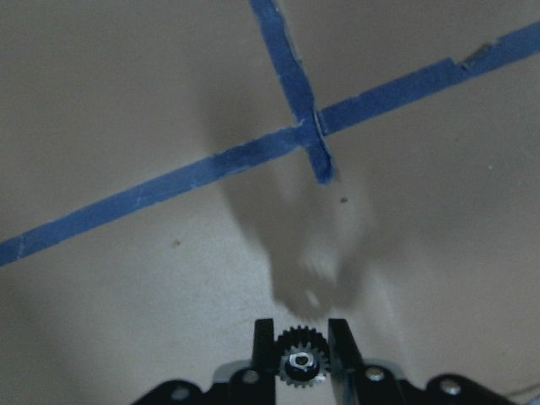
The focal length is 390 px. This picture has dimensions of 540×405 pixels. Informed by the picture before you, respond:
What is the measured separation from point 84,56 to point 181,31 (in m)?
0.040

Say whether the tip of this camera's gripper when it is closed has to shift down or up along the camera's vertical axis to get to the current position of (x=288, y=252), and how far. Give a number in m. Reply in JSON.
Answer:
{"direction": "up", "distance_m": 0.036}

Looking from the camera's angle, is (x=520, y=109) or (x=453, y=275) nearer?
(x=520, y=109)

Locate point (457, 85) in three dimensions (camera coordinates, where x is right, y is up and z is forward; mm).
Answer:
(67, 42, 142)

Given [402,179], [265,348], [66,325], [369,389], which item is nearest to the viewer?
[369,389]

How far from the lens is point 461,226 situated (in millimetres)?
156

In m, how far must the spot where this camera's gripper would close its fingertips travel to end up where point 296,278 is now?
0.027

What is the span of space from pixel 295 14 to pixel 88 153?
9.9 cm

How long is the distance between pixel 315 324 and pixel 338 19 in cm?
12.4

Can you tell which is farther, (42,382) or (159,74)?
(42,382)

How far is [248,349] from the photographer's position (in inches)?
7.14

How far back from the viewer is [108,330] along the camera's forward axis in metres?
0.185

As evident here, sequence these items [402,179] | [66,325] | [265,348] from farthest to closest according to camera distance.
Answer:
[66,325] > [402,179] > [265,348]

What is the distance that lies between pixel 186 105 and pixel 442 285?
0.420 ft

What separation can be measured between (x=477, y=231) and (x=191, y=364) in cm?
14.0

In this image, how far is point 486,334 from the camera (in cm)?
16.9

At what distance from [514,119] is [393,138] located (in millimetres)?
44

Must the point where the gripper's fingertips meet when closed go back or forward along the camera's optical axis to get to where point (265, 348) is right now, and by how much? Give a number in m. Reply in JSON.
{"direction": "back", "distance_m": 0.027}

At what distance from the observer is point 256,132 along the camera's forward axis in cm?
15.3

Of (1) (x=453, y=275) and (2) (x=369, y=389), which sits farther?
(1) (x=453, y=275)

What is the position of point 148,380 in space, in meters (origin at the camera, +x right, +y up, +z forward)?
(-0.060, -0.087, 0.191)

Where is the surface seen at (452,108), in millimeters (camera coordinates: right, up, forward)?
(67, 35, 144)

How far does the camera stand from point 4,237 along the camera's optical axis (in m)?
0.176

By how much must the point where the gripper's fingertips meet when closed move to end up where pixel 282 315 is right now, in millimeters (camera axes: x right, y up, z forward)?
(-7, 7, 15)

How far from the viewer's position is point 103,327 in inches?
7.28

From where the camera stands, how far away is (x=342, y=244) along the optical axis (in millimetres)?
163

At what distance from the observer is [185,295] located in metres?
0.176
